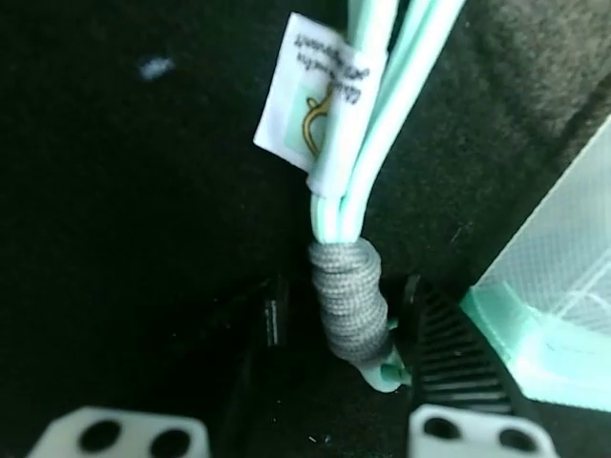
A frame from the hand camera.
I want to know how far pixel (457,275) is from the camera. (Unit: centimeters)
12.7 cm.
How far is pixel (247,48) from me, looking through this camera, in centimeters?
9.5 cm.
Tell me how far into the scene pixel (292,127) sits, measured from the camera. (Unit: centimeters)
10.4 cm.
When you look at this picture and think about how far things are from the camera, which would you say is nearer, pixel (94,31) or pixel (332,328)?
Pixel (94,31).
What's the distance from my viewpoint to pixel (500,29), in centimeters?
9.5 cm.
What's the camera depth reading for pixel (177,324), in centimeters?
13.5 cm.
